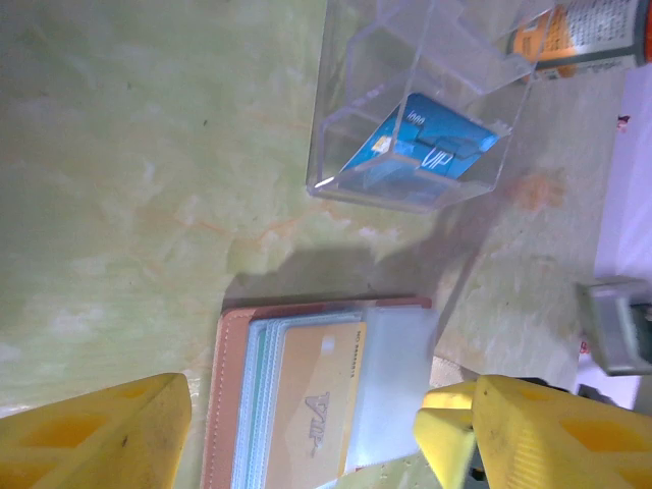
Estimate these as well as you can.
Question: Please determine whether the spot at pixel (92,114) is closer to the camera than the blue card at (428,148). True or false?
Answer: True

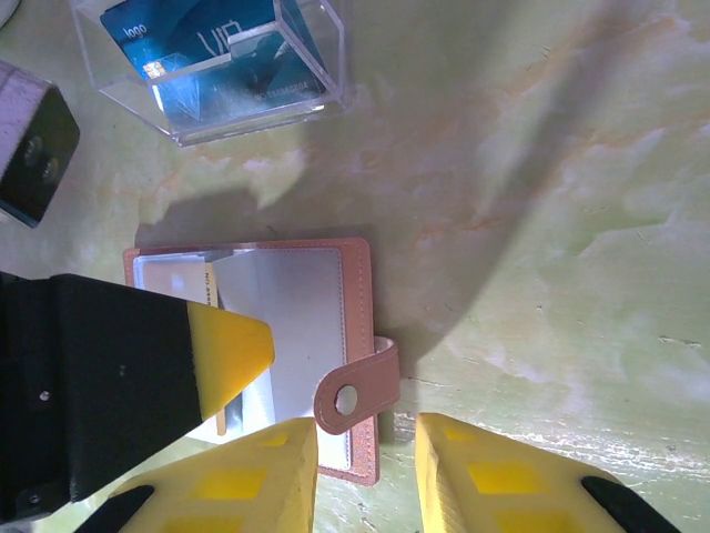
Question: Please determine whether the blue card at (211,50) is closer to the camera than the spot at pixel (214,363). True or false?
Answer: False

